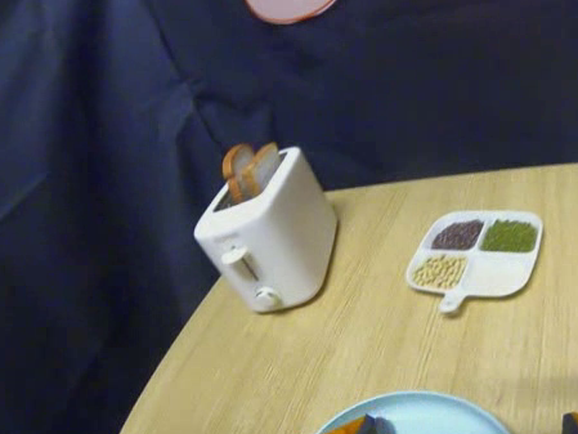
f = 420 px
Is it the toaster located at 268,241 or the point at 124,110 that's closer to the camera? the toaster located at 268,241
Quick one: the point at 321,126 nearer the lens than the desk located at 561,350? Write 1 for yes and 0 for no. 0
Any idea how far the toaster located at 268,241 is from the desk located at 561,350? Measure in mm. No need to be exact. 375 millimetres
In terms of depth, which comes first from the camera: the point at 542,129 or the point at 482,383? the point at 482,383
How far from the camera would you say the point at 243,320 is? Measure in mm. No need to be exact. 648 millimetres
